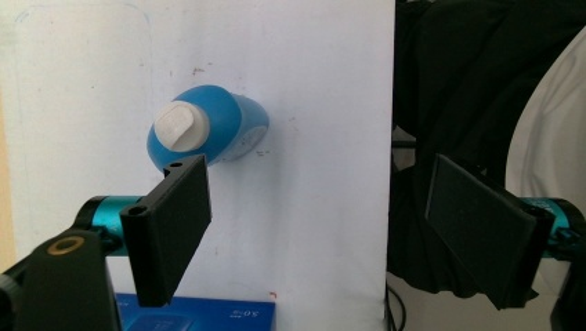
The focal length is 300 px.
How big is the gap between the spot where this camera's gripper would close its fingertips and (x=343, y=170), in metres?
0.272

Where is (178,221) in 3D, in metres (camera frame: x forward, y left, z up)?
(0.083, 0.032, -0.015)

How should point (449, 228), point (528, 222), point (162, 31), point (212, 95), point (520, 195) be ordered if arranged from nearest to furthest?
point (528, 222) → point (449, 228) → point (212, 95) → point (520, 195) → point (162, 31)

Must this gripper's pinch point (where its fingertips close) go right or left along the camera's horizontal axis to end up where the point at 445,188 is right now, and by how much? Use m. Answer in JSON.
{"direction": "right", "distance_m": 0.039}

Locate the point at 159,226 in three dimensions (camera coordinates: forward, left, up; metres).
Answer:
(0.072, 0.032, -0.015)

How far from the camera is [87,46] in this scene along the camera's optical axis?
0.379 meters

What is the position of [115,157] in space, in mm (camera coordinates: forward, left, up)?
(391, 233, 10)

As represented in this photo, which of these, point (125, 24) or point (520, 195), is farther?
point (125, 24)

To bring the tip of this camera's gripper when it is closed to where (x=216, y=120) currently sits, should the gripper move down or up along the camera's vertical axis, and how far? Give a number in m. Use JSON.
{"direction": "up", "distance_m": 0.039}

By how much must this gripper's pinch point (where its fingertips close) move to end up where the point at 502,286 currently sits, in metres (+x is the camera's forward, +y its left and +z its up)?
(-0.042, -0.041, -0.022)

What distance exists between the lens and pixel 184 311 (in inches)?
14.85

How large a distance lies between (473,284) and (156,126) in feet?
1.467

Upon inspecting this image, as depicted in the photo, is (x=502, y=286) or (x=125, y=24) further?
(x=125, y=24)

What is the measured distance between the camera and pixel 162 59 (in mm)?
377

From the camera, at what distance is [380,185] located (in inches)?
14.95

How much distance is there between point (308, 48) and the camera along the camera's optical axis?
0.368 metres

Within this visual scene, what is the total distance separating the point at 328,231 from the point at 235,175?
13.9 centimetres

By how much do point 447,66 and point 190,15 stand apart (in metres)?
0.336

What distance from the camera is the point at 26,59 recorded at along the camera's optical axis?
1.262 feet

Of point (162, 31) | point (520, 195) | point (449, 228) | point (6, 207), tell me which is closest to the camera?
point (449, 228)

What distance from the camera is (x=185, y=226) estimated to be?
8.7 centimetres

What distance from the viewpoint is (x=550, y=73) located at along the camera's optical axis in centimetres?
32.9

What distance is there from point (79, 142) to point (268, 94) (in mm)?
258

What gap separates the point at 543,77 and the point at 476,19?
11.1 cm

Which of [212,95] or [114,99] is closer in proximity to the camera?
[212,95]

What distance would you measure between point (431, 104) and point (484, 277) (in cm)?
37.9

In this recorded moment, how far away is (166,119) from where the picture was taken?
0.624 feet
